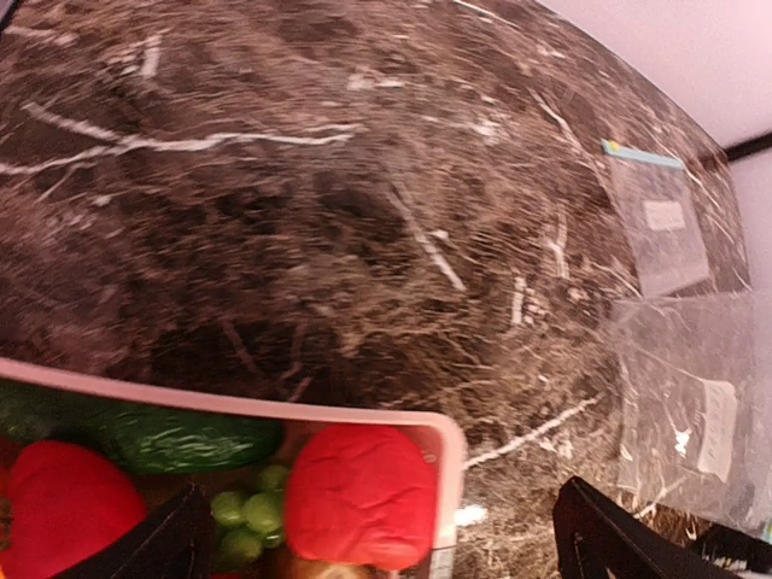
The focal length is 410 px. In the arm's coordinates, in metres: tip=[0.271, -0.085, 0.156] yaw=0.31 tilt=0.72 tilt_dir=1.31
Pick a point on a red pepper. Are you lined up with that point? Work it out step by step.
Red pepper: pixel (360, 495)
Spot straight below the gripper: (310, 455)
Offset right in the picture ≈ 0.013 m
Offset up in the picture ≈ -0.012 m
Picture right, in the arm's axes = (cos(yaw), sin(yaw)) = (cos(0.31), sin(0.31)) = (0.952, 0.305)
Picture up, in the arm's axes = (-sin(yaw), cos(yaw)) = (-0.305, 0.952)
Move = offset right × picture right + offset up × picture up = 0.013 × (0.952, 0.305) + (-0.012) × (-0.305, 0.952) = (0.016, -0.007) m
Target = tip + move = (0.271, -0.085) + (0.016, -0.007) = (0.287, -0.092) m
Distance to move = √(0.016² + (-0.007)²) = 0.017 m
Lined up (within 0.02 m)? 0.017 < 0.02, so yes
